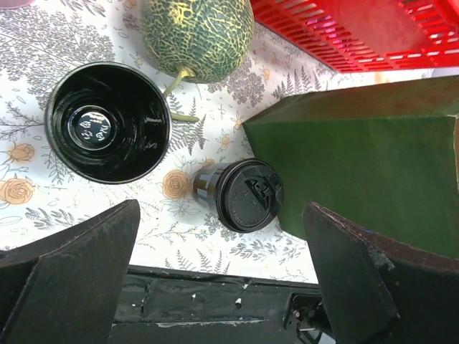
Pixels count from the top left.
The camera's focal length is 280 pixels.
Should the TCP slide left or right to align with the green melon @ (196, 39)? left
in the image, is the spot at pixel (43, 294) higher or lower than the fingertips lower
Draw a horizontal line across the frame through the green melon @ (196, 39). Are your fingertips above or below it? below
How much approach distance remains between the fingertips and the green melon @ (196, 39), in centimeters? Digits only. 17.7
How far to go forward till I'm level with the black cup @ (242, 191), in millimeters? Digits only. 104
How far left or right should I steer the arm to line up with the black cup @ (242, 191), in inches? 0.8 right
